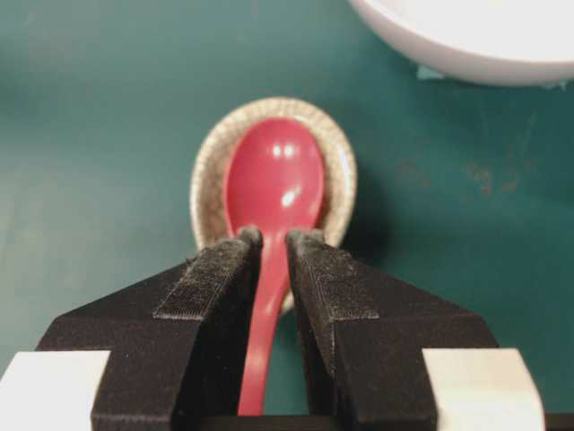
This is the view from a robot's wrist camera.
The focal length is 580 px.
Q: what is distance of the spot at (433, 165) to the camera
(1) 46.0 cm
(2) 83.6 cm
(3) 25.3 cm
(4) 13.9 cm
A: 3
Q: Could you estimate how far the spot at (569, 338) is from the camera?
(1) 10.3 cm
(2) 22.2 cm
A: 2
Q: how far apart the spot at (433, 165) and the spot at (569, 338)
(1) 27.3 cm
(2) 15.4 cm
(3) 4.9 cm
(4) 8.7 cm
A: 4
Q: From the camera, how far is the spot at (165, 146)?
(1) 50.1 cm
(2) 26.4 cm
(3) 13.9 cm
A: 2
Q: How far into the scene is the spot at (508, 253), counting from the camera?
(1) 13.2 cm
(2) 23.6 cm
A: 2
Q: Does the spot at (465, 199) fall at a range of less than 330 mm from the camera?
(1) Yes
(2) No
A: 1
